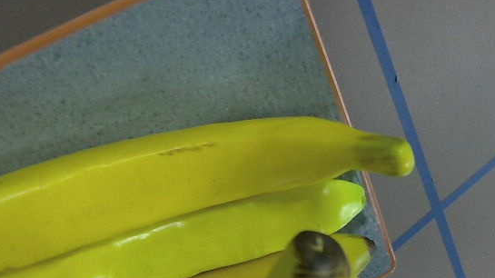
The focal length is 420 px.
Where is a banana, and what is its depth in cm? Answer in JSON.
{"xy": [48, 209], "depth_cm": 16.7}
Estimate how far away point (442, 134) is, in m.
0.350
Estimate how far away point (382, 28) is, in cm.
29.4
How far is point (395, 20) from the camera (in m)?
0.296
